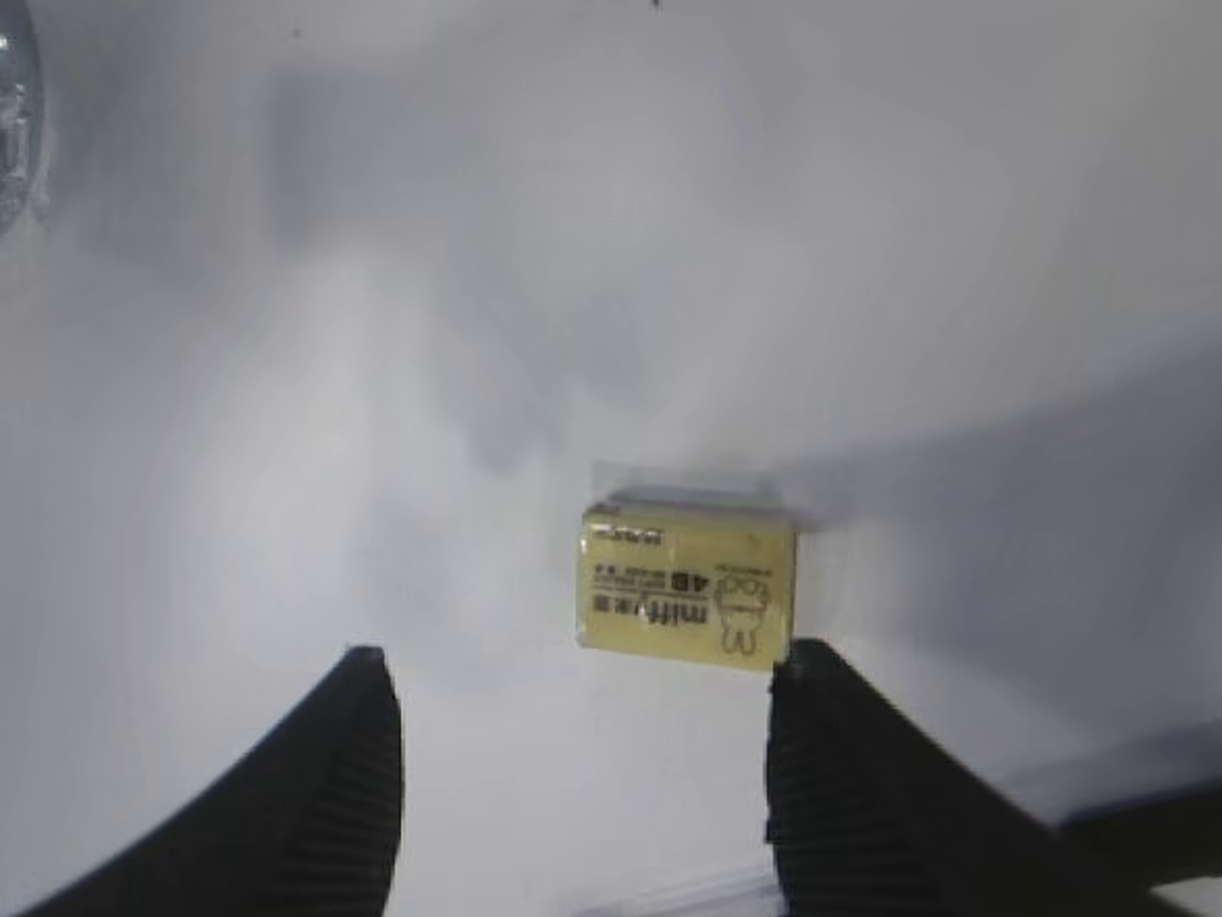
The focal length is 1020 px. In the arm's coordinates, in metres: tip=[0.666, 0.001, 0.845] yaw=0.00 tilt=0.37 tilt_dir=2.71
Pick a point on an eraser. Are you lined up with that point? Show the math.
Eraser: at (686, 585)
Going straight down, the gripper lands at: (619, 610)
Error right in the image ≈ 0.009 m
Error up in the image ≈ 0.004 m
Image right, in the arm's axes = (cos(yaw), sin(yaw)) = (cos(0.00), sin(0.00)) = (1.000, 0.000)
Image up, in the arm's axes = (-sin(yaw), cos(yaw)) = (0.000, 1.000)
Move = error right · image right + error up · image up = 0.009 · (1.000, 0.000) + 0.004 · (0.000, 1.000) = (0.009, 0.004) m
Goal = tip + move = (0.666, 0.001) + (0.009, 0.004) = (0.675, 0.005) m
Length of the move = √(0.009² + 0.004²) = 0.010 m
Lined up (within 0.02 m)? 0.010 < 0.02, so yes
